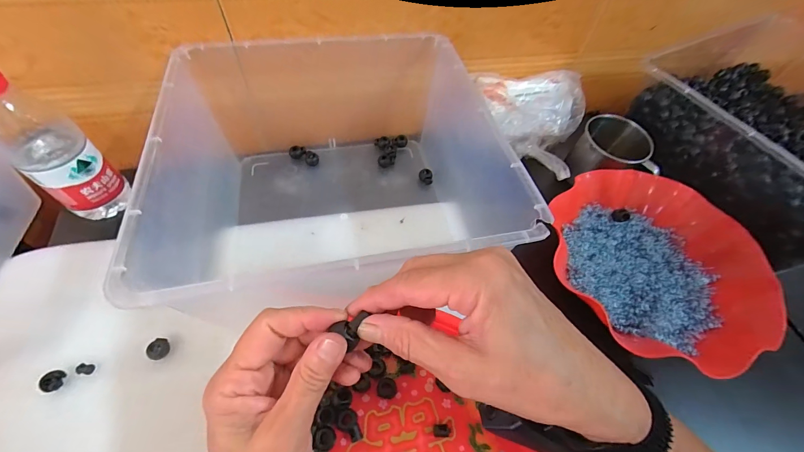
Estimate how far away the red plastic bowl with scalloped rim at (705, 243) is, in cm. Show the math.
Edge pixels: (576, 176), (752, 364)
Actual size ≈ 28.4 cm
Size in the image = √((752 - 576)² + (364 - 176)²) = 258 px
Focal length ≈ 340 px
Distance = focal length · actual size / size in the image = 340 · 28.4 / 258 = 37.4 cm
